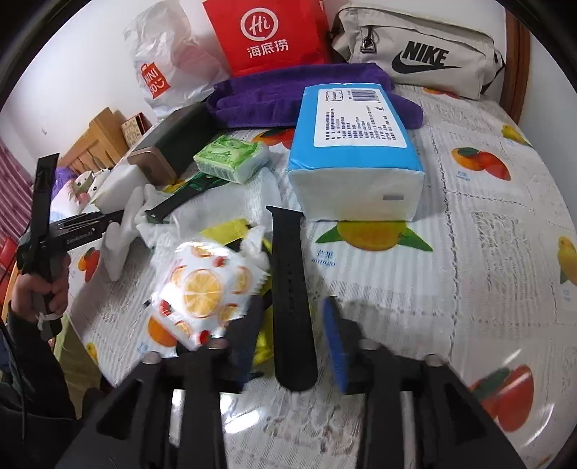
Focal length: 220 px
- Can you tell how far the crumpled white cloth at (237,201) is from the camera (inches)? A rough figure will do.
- It's 8 inches away.
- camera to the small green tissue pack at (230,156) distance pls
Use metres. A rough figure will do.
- Maybe 0.20 metres.
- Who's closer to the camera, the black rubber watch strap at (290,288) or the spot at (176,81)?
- Should be the black rubber watch strap at (290,288).
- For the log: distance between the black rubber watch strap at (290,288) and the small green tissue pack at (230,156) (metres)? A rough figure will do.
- 0.15 metres
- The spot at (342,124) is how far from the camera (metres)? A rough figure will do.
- Somewhere near 0.15 metres.
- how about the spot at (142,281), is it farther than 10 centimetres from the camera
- yes
